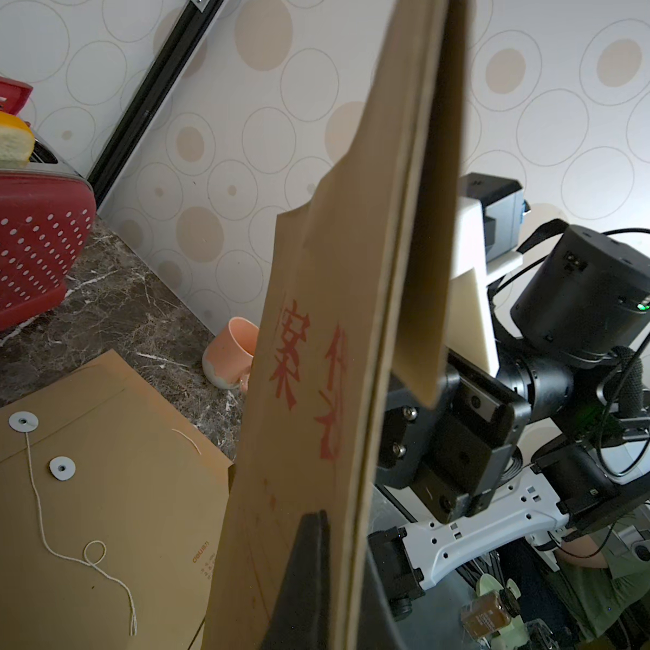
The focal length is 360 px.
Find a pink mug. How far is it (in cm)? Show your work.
Location: (229, 353)
Edge pixels: (221, 388), (236, 317)
Span in the image = √((236 - 221)² + (388 - 317)²) = 73 px
Physical span ≈ 11.7 cm
Depth = focal length · physical span / span in the image = 360 · 11.7 / 73 = 57.7 cm
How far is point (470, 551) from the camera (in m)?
0.45
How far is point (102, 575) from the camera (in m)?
0.34
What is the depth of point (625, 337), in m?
0.20
